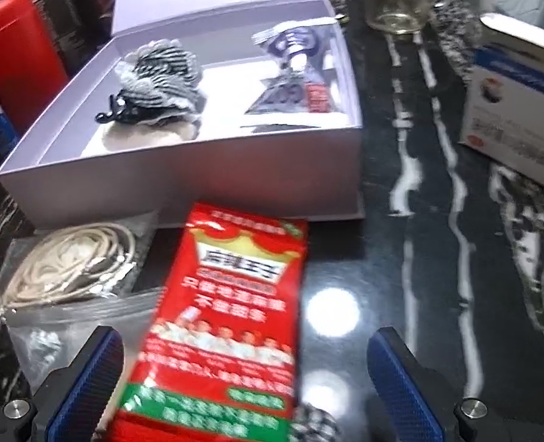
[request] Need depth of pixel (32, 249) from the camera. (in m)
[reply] 0.212 m
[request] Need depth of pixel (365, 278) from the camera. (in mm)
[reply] 176 mm
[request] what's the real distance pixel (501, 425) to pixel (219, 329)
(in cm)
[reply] 9.6 cm
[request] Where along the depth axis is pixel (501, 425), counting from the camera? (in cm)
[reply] 6.4 cm
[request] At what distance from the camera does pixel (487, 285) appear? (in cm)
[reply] 16.1 cm
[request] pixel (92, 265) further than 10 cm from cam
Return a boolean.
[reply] true
